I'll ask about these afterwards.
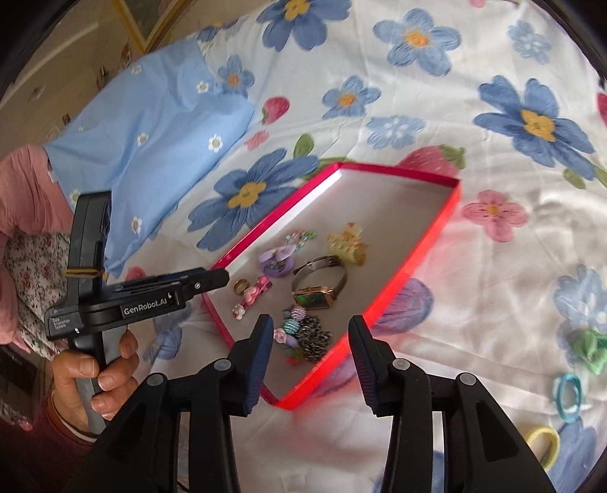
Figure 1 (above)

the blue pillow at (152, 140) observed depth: 57cm.
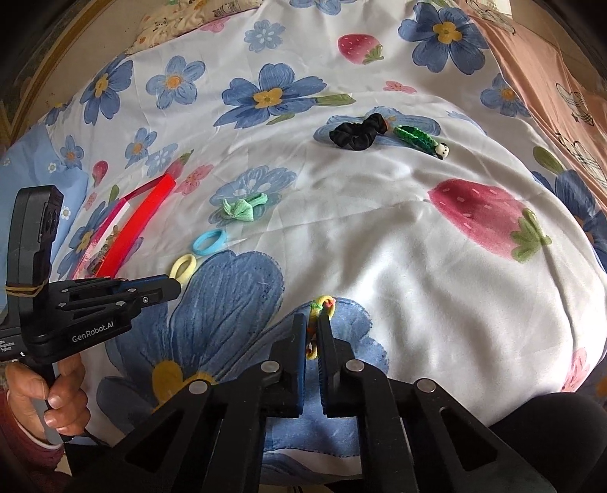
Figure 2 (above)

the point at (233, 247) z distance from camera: 21cm.
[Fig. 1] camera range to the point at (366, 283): 21cm.
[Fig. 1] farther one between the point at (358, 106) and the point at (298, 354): The point at (358, 106).
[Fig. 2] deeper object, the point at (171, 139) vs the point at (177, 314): The point at (171, 139).
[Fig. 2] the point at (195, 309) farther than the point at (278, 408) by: 10cm.
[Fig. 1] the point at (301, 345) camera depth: 18cm.
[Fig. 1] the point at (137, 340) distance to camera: 30cm.
